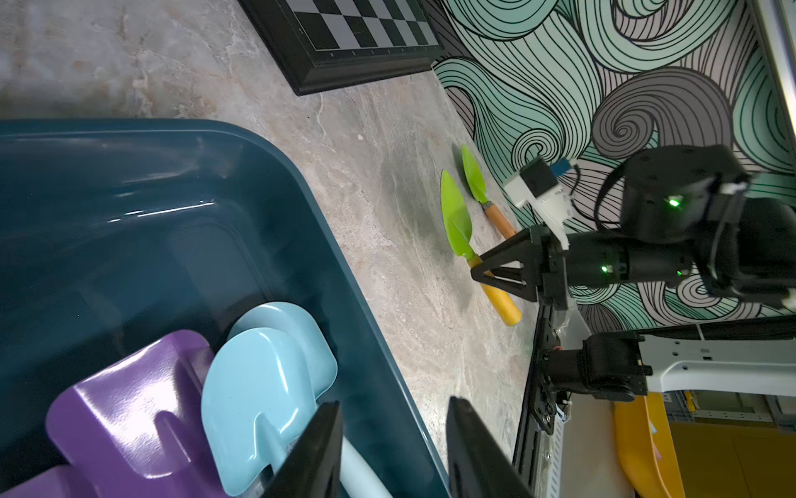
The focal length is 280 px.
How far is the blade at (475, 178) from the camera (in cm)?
49.2
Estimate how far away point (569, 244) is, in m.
0.304
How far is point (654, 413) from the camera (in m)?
0.691
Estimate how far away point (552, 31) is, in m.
0.499
